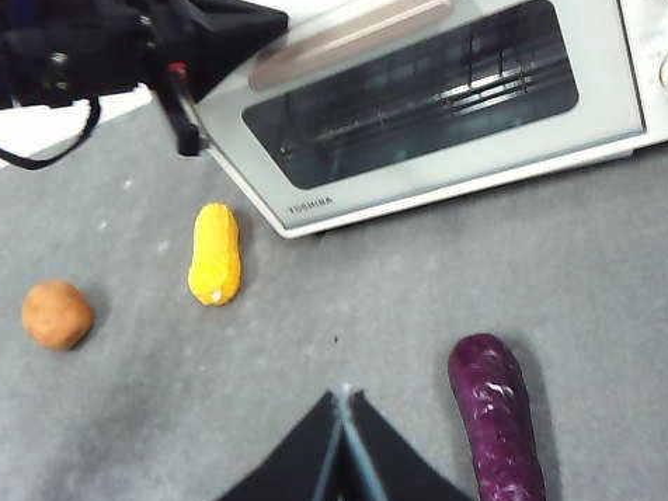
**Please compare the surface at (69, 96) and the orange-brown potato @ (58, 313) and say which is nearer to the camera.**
the surface at (69, 96)

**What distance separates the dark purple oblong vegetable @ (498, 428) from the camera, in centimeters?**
about 33.6 centimeters

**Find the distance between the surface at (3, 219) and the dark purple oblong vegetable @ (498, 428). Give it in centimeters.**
about 83.7 centimeters

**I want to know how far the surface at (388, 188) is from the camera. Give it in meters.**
about 0.495 meters

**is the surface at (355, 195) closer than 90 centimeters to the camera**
yes

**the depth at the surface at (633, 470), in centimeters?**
about 32.5 centimeters

